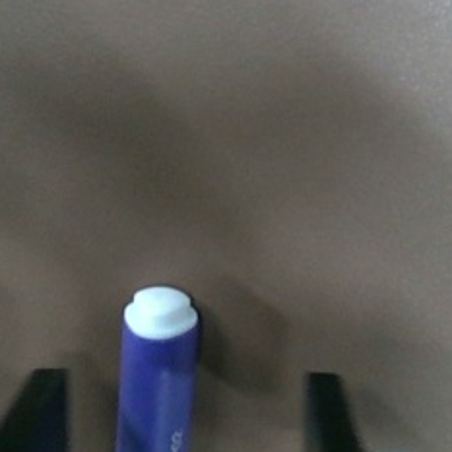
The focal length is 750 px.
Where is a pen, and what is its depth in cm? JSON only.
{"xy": [152, 441], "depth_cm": 15.1}
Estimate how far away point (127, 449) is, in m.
0.153
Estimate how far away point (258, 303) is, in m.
0.159
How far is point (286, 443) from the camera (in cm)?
16.6
